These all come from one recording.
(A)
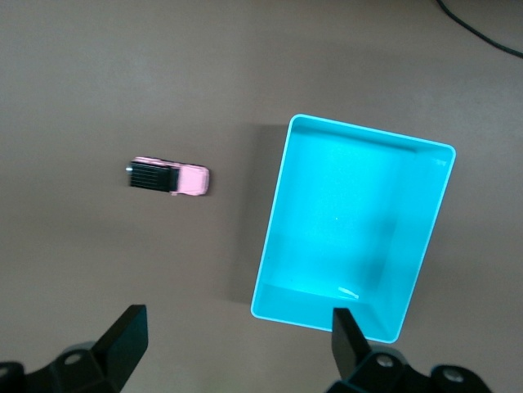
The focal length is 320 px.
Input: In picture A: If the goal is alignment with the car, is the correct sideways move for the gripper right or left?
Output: left
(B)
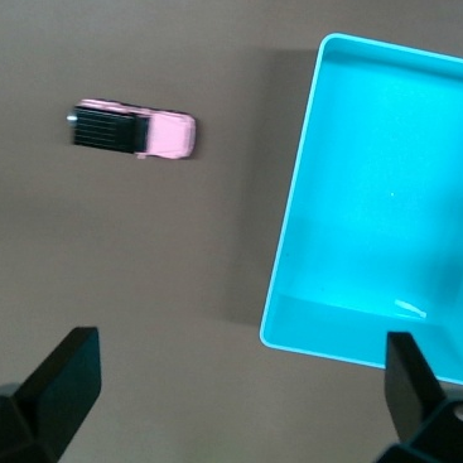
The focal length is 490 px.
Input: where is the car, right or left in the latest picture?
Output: left
